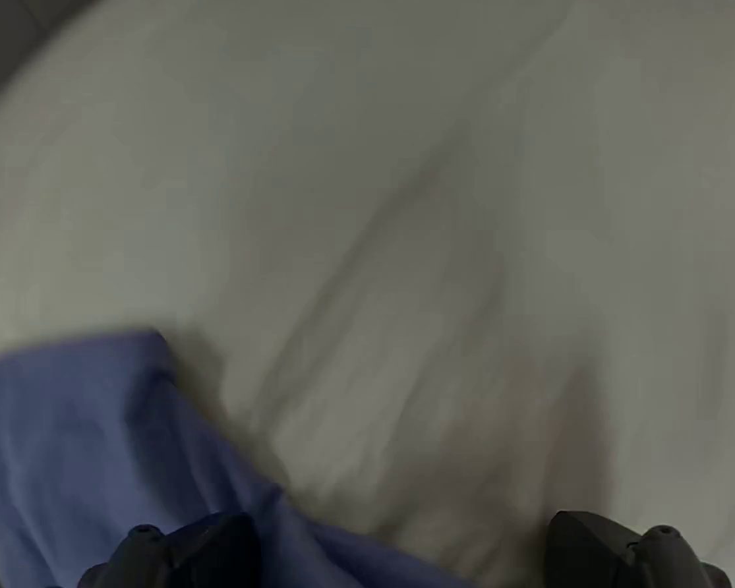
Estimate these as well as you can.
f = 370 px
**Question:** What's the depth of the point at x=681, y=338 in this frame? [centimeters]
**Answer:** The point at x=681, y=338 appears at a camera distance of 9.0 centimeters.

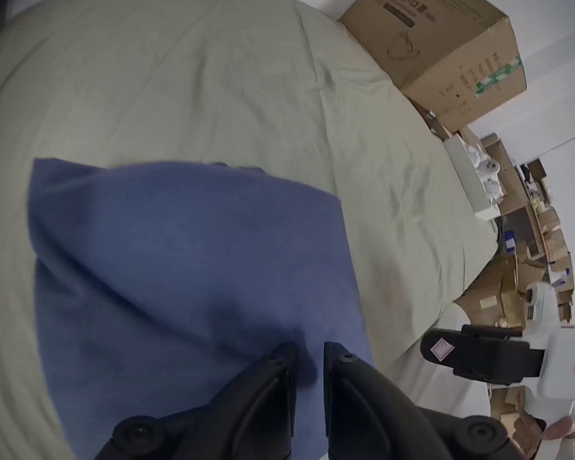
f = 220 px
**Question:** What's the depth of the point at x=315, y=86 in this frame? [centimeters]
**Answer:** The point at x=315, y=86 appears at a camera distance of 30.1 centimeters.

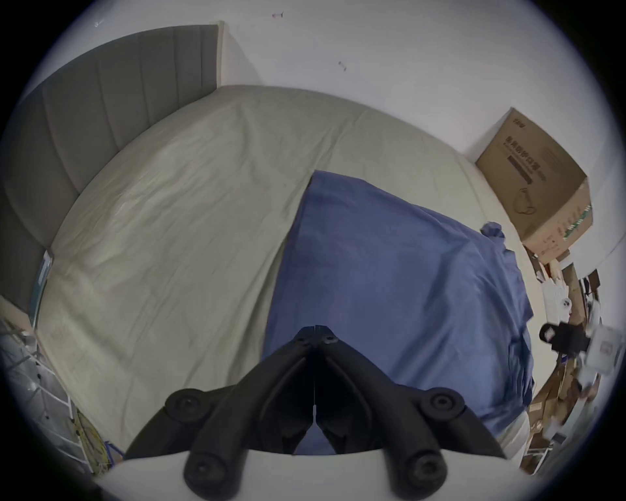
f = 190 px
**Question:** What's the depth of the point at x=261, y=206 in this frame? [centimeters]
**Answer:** The point at x=261, y=206 appears at a camera distance of 23.7 centimeters.

